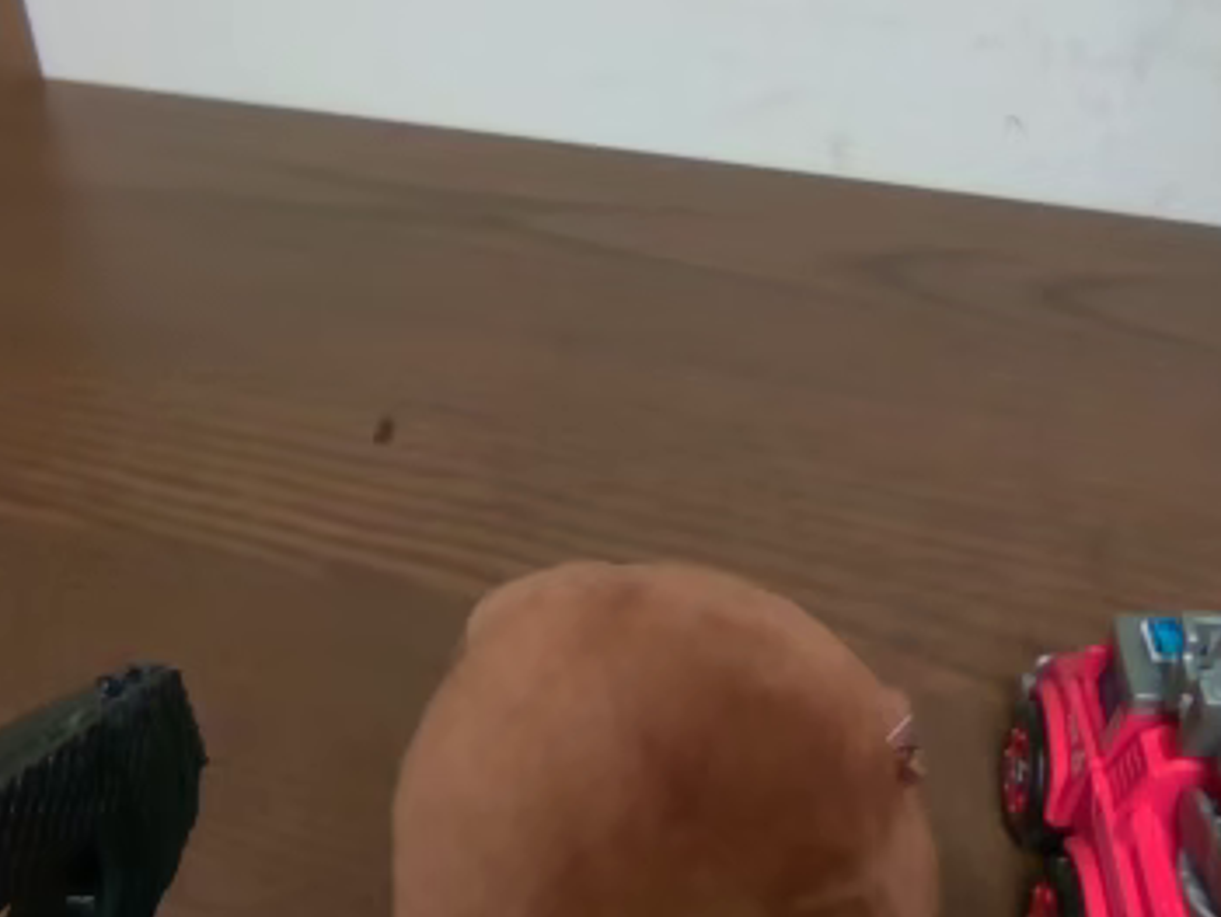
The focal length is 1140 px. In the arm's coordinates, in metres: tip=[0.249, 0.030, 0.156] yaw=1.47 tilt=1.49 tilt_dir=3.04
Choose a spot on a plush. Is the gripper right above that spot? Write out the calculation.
Plush: pixel (657, 779)
Where the gripper would land: below the image
Offset right in the image ≈ -0.005 m
Offset up in the image ≈ 0.065 m
Image right, in the arm's axes = (cos(yaw), sin(yaw)) = (cos(1.47), sin(1.47)) = (0.101, 0.995)
Image up, in the arm's axes = (-sin(yaw), cos(yaw)) = (-0.995, 0.101)
Move = offset right × image right + offset up × image up = -0.005 × (0.101, 0.995) + 0.065 × (-0.995, 0.101) = (-0.065, 0.002) m
Goal = tip + move = (0.249, 0.030) + (-0.065, 0.002) = (0.184, 0.032) m
Length of the move = √((-0.065)² + 0.002²) = 0.065 m
Lined up (within 0.02 m)? 0.065 ≥ 0.02, so no
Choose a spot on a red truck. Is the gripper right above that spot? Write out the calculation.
Red truck: pixel (1145, 796)
Where the gripper would land: below the image
Offset right in the image ≈ 0.093 m
Offset up in the image ≈ 0.082 m
Image right, in the arm's axes = (cos(yaw), sin(yaw)) = (cos(1.47), sin(1.47)) = (0.101, 0.995)
Image up, in the arm's axes = (-sin(yaw), cos(yaw)) = (-0.995, 0.101)
Move = offset right × image right + offset up × image up = 0.093 × (0.101, 0.995) + 0.082 × (-0.995, 0.101) = (-0.072, 0.101) m
Goal = tip + move = (0.249, 0.030) + (-0.072, 0.101) = (0.177, 0.131) m
Length of the move = √((-0.072)² + 0.101²) = 0.124 m
Lined up (within 0.02 m)? 0.124 ≥ 0.02, so no
